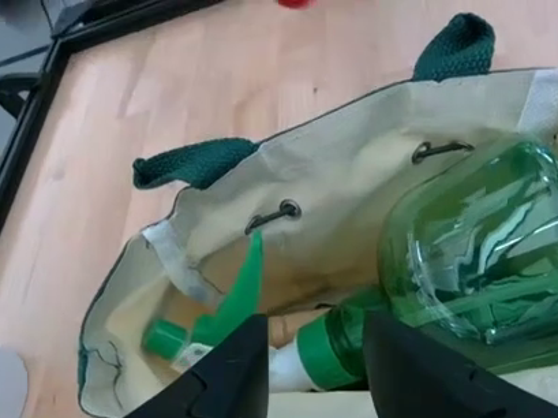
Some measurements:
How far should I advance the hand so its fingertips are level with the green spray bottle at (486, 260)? 2.2 in in the pointing direction.
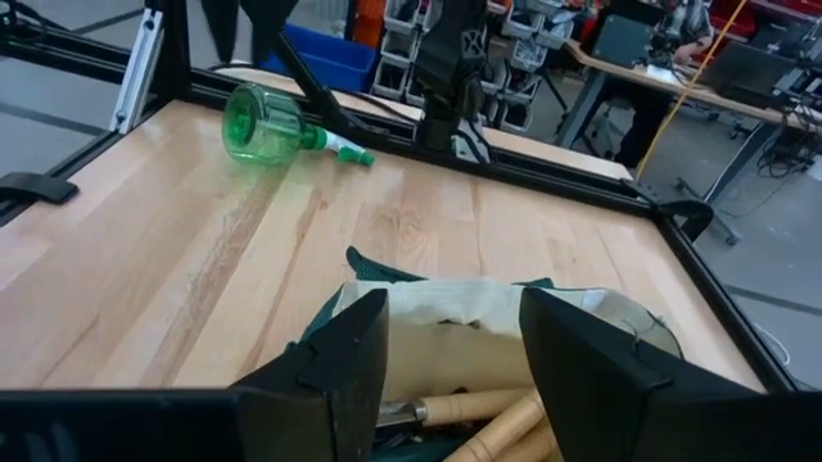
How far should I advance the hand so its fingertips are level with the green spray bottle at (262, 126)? 14.0 in in the pointing direction.
